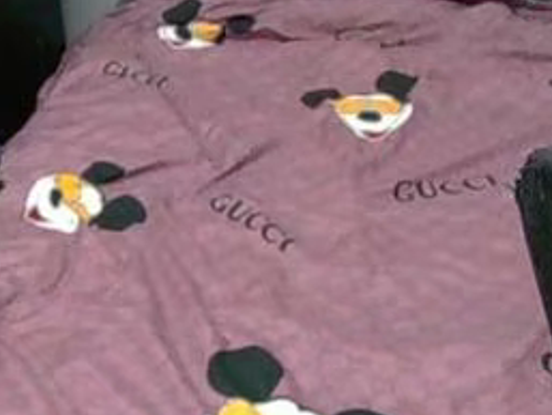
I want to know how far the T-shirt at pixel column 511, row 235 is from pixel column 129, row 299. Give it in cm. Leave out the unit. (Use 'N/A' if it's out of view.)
N/A

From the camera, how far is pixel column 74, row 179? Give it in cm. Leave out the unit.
83.0

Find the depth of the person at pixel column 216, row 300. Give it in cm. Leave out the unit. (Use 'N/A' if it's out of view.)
N/A

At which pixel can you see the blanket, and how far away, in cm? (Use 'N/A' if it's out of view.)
column 361, row 261, 72.0 centimeters

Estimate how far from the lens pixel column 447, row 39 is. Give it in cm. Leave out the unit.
104.4

